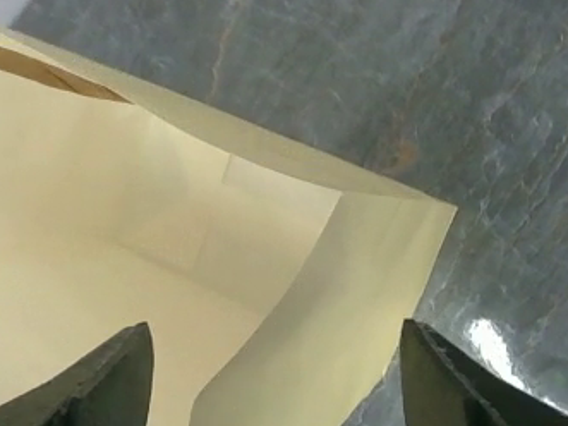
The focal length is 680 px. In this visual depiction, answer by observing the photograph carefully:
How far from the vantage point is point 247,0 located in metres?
0.435

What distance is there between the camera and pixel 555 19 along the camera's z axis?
1.221 ft

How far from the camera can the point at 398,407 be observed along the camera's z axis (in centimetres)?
39.7

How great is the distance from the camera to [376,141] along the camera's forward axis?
405 millimetres

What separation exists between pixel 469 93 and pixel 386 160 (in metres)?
0.060

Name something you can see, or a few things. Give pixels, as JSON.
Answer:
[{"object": "tan paper bag", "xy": [69, 234]}]

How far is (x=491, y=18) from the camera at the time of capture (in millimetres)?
383

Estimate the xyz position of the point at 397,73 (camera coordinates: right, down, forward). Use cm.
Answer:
(6.7, -8.2, 40.1)

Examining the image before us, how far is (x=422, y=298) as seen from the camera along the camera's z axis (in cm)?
39.4

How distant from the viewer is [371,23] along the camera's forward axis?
40.7 centimetres

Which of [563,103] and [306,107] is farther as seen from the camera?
[306,107]

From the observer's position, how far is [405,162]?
1.308 ft

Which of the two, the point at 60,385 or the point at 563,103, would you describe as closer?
the point at 60,385

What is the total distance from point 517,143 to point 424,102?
0.058 m

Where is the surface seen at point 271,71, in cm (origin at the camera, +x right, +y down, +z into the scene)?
(-0.8, -8.8, 42.9)

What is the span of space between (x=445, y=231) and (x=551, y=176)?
0.065 metres

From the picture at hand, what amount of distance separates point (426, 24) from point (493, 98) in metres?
0.058
